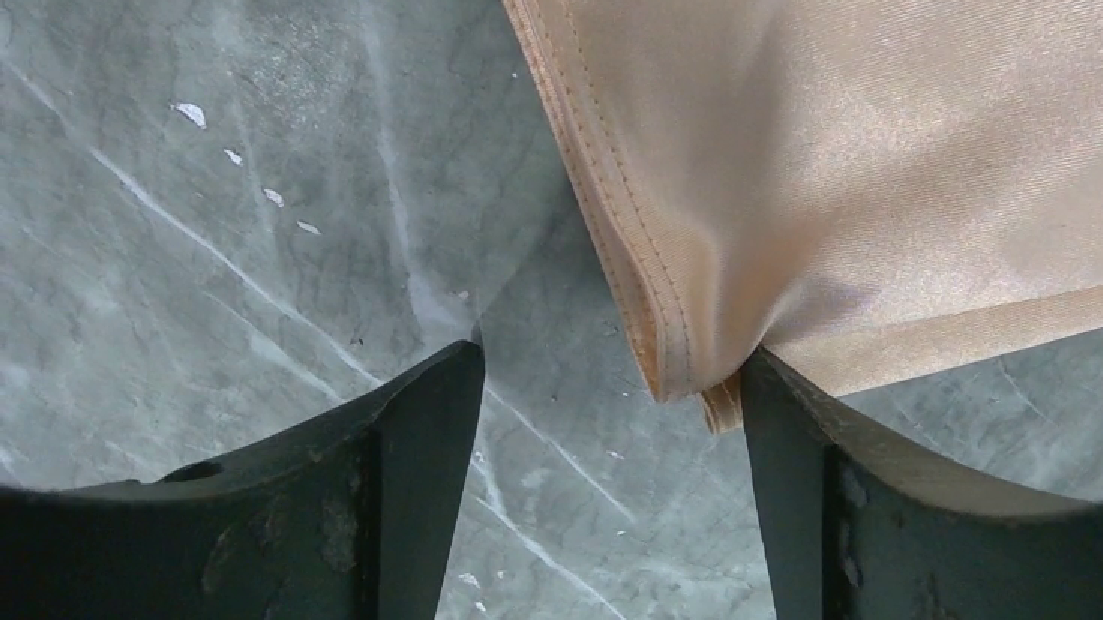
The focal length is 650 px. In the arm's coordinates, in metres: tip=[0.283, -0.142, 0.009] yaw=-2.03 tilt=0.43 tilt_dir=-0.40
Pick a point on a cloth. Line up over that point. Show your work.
Cloth: at (913, 123)
Spot straight below the gripper: (609, 348)
Gap right in the image ~ 0.057 m
Gap up in the image ~ 0.055 m
Image right, in the arm's axes = (cos(yaw), sin(yaw)) = (cos(-2.03), sin(-2.03)) = (-0.443, -0.896)
Image up, in the arm's axes = (-sin(yaw), cos(yaw)) = (0.896, -0.443)
Move = gap right * image right + gap up * image up = 0.057 * (-0.443, -0.896) + 0.055 * (0.896, -0.443) = (0.024, -0.075) m
Goal = tip + move = (0.283, -0.142) + (0.024, -0.075) = (0.307, -0.217) m
Length of the move = sqrt(0.024**2 + (-0.075)**2) = 0.079 m
Lined up to begin with (within 0.02 m)? 0.079 >= 0.02, so no
